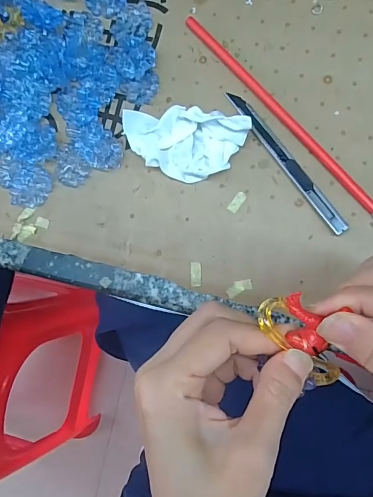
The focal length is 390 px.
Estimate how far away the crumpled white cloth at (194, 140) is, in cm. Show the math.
Edges: (121, 123), (250, 130)
Physical size across the line of sight ≈ 10.0 cm
Apparent size = sqrt((250 - 121)^2 + (130 - 123)^2) = 129 px
Distance = focal length * physical size / apparent size = 390 * 10.0 / 129 = 30.2 cm
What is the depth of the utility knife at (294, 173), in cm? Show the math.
Edges: (230, 93), (343, 233)
Physical size across the line of sight ≈ 13.7 cm
Apparent size = sqrt((343 - 230)^2 + (233 - 93)^2) = 180 px
Distance = focal length * physical size / apparent size = 390 * 13.7 / 180 = 29.7 cm
